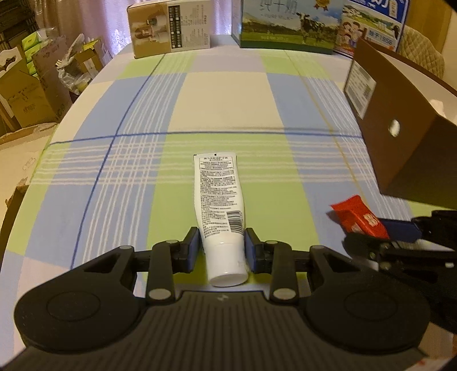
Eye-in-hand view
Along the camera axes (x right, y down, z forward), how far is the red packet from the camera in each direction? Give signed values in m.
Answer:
0.112, 0.029, 0.153
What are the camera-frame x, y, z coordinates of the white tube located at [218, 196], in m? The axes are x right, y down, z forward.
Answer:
-0.004, 0.011, 0.170
